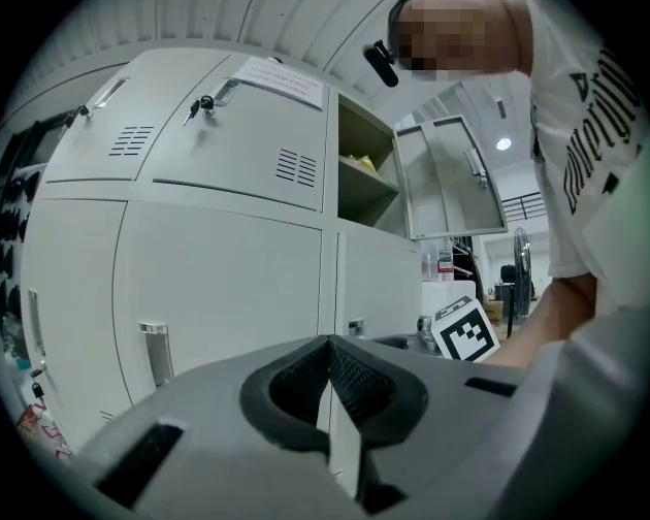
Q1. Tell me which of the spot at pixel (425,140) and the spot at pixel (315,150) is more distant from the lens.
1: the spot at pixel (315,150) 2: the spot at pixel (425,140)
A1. 2

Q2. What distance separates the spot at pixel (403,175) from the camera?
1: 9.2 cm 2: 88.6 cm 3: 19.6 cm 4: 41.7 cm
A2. 4

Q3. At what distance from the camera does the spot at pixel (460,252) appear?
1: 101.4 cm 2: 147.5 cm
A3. 2

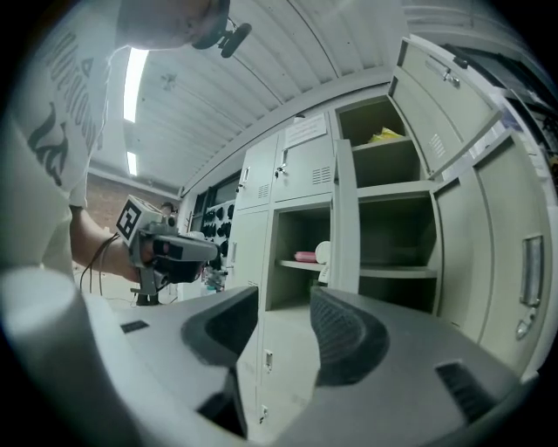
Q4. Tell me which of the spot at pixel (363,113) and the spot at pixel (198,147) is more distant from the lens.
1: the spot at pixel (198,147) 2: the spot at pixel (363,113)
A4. 1

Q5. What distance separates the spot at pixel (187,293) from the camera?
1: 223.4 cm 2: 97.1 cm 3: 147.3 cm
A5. 3

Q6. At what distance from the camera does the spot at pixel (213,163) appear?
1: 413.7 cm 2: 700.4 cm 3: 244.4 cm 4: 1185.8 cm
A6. 3

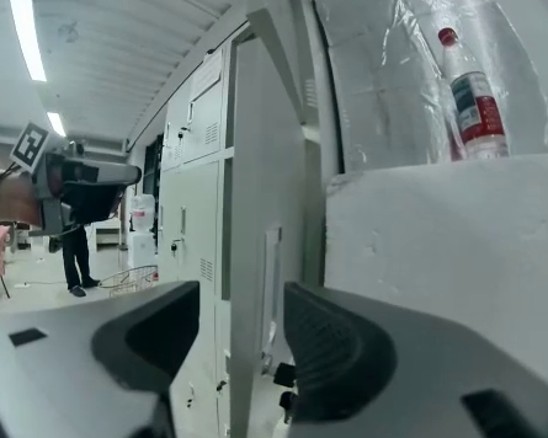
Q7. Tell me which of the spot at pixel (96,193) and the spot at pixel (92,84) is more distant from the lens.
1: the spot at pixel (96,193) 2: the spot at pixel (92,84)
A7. 2

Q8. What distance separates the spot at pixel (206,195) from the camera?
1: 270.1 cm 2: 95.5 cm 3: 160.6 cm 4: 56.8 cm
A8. 4

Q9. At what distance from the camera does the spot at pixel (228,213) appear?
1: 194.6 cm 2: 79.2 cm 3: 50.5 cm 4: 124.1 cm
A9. 3

